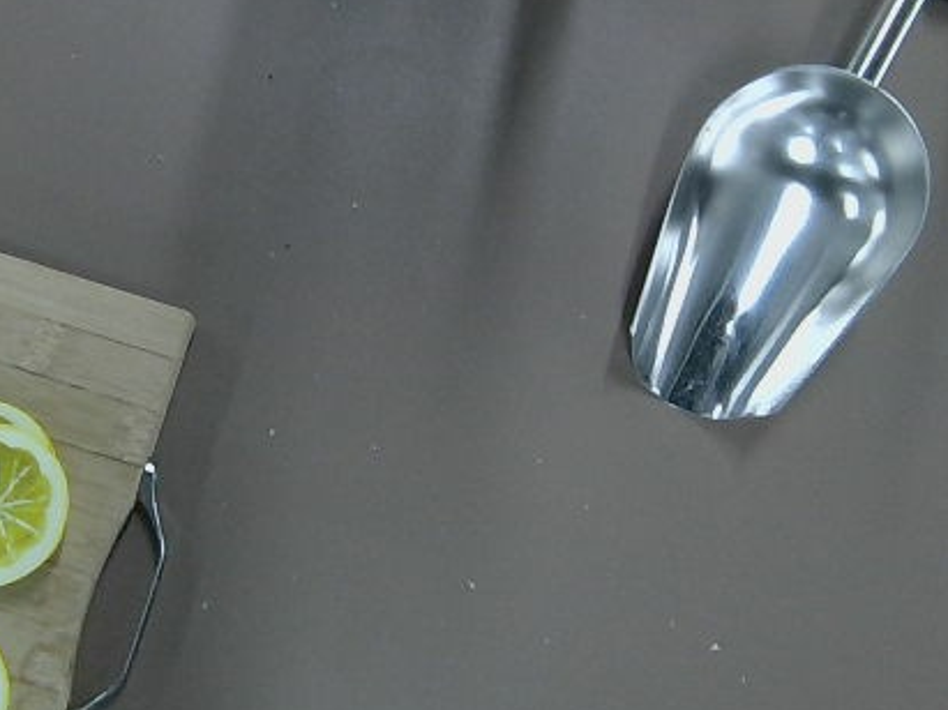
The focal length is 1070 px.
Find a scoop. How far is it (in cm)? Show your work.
Pixel: (796, 208)
Opposite edges: (741, 90), (923, 217)
Size in the image = √((923 − 741)² + (217 − 90)²) = 222 px
Physical size ≈ 9.0 cm
Distance from the camera = focal length × physical size / size in the image = 1070 × 9.0 / 222 = 43.4 cm
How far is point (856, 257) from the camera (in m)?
0.439
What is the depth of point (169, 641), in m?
0.428
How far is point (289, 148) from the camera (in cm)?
46.4
